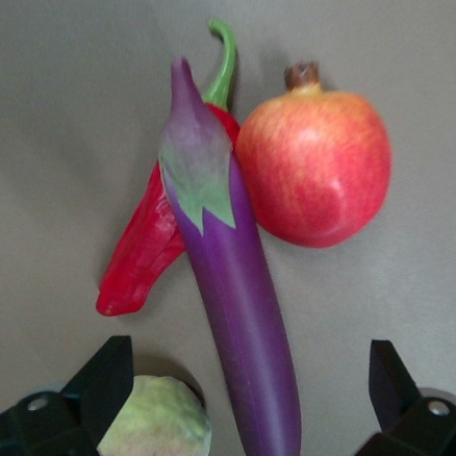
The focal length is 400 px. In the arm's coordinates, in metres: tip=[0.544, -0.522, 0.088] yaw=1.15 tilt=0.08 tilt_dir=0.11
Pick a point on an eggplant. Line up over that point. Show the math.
Eggplant: pixel (236, 301)
Spot straight below the gripper: (253, 330)
Offset right in the image ≈ -0.006 m
Offset up in the image ≈ 0.017 m
Image right, in the arm's axes = (cos(yaw), sin(yaw)) = (cos(1.15), sin(1.15)) = (0.408, 0.913)
Image up, in the arm's axes = (-sin(yaw), cos(yaw)) = (-0.913, 0.408)
Move = offset right · image right + offset up · image up = -0.006 · (0.408, 0.913) + 0.017 · (-0.913, 0.408) = (-0.018, 0.001) m
Goal = tip + move = (0.544, -0.522) + (-0.018, 0.001) = (0.526, -0.521) m
Length of the move = √((-0.018)² + 0.001²) = 0.018 m
Lined up before moving (within 0.02 m)? 0.018 < 0.02, so yes
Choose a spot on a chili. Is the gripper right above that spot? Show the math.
Chili: pixel (145, 254)
Spot straight below the gripper: (253, 330)
Offset right in the image ≈ -0.055 m
Offset up in the image ≈ 0.033 m
Image right, in the arm's axes = (cos(yaw), sin(yaw)) = (cos(1.15), sin(1.15)) = (0.408, 0.913)
Image up, in the arm's axes = (-sin(yaw), cos(yaw)) = (-0.913, 0.408)
Move = offset right · image right + offset up · image up = -0.055 · (0.408, 0.913) + 0.033 · (-0.913, 0.408) = (-0.053, -0.037) m
Goal = tip + move = (0.544, -0.522) + (-0.053, -0.037) = (0.491, -0.559) m
Length of the move = √((-0.053)² + (-0.037)²) = 0.065 m
Lined up (within 0.02 m)? 0.065 ≥ 0.02, so no
